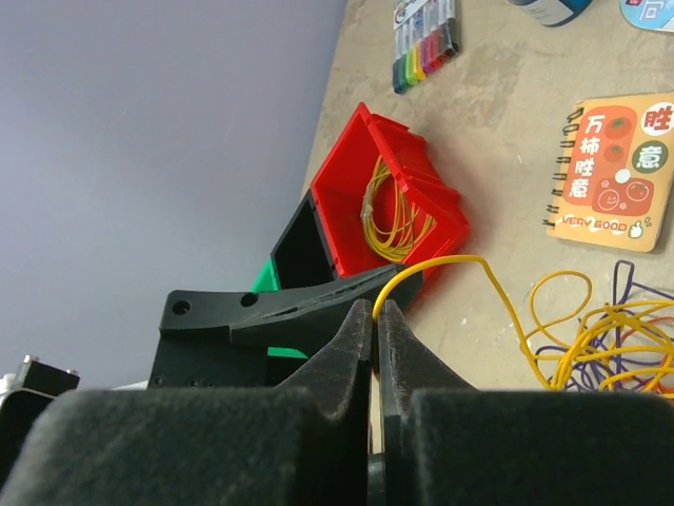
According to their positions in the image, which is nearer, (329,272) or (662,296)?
(662,296)

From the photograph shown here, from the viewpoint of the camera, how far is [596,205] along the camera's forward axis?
304mm

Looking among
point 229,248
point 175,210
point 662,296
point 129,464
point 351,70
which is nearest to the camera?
point 129,464

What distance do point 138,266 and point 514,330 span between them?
0.565m

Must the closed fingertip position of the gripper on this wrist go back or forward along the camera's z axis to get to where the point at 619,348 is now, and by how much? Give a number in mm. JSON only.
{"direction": "forward", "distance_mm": 134}

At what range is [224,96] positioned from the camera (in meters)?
0.717

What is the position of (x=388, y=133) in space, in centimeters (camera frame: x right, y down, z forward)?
(5.2, -11.9, 45.7)

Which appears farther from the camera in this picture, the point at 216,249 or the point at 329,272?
the point at 216,249

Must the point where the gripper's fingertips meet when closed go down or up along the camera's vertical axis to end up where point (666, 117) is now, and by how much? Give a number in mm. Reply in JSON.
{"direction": "up", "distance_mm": 105}

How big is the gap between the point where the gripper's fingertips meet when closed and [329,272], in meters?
0.475

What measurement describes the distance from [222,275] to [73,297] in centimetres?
21.0

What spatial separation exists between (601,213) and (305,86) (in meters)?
0.581

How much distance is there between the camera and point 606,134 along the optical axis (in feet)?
1.003

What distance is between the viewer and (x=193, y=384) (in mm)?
211

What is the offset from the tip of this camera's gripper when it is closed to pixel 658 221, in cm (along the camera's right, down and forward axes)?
(19.0, -3.7, 12.0)

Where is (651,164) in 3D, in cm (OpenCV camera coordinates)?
(20.3, -5.7, 27.7)

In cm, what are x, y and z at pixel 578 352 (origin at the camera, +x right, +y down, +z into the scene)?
(16.8, 6.9, 30.2)

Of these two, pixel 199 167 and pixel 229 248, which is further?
pixel 229 248

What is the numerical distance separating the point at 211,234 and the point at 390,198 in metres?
0.347

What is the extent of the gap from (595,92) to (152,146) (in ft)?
1.915

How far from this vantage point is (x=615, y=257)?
0.979 ft

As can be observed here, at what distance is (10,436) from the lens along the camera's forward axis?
0.592 feet

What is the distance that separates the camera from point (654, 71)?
29.3 cm

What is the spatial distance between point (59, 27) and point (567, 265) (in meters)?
0.660

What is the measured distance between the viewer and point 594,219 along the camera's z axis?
0.305 metres

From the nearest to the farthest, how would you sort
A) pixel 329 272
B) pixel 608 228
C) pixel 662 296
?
pixel 662 296 < pixel 608 228 < pixel 329 272

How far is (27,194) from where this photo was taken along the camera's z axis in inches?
24.89
